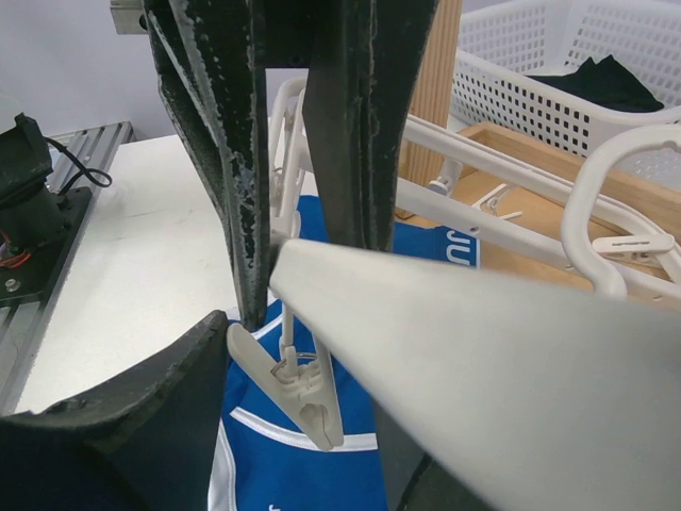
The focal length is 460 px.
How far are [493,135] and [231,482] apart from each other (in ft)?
1.588

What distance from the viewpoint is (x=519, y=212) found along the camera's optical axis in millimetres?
438

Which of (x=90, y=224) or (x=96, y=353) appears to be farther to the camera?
(x=90, y=224)

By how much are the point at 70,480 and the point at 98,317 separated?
16.62 inches

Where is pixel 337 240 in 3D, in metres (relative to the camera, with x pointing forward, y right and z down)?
(0.111, -0.001, -0.004)

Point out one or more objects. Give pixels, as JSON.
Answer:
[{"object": "dangling clip", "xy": [299, 389]}, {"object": "blurred hanger bar", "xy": [507, 351]}]

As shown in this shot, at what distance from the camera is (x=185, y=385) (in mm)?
83

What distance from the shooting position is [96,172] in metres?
0.600

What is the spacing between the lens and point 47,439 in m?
0.031

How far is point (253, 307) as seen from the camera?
10.1 cm

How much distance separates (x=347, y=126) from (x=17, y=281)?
0.473 metres

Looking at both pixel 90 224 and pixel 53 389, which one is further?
pixel 90 224

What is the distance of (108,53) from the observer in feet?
2.159

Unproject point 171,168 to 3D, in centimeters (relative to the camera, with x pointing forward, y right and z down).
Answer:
(59.5, -22.6, -11.6)

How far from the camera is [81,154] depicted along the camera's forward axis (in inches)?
25.70

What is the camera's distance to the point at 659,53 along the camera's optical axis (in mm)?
569

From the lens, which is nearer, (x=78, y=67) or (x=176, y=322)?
(x=176, y=322)

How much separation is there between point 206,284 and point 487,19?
516mm
